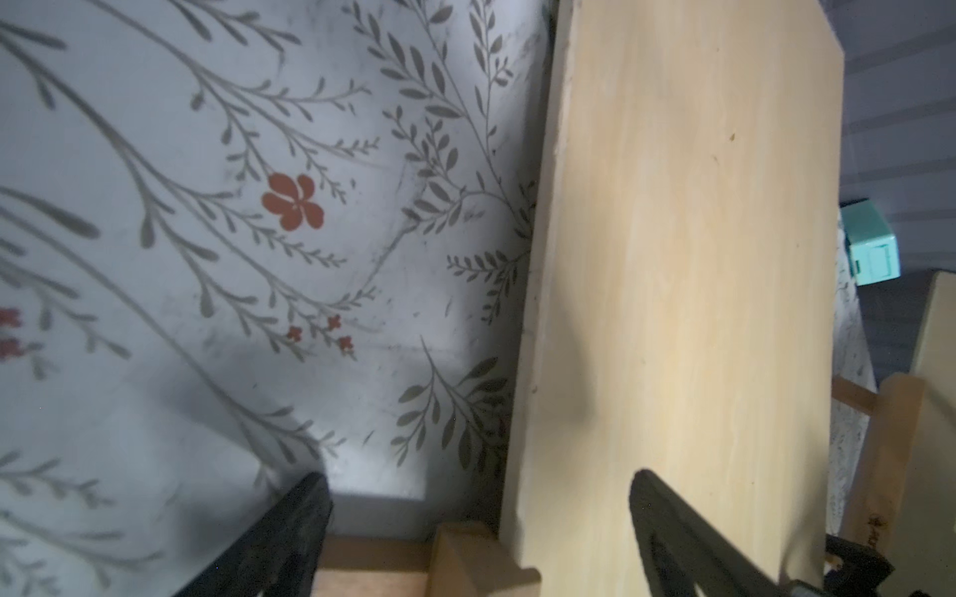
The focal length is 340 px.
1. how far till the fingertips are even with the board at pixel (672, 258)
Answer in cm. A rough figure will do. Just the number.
7
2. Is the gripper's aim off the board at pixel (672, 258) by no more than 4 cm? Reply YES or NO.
NO
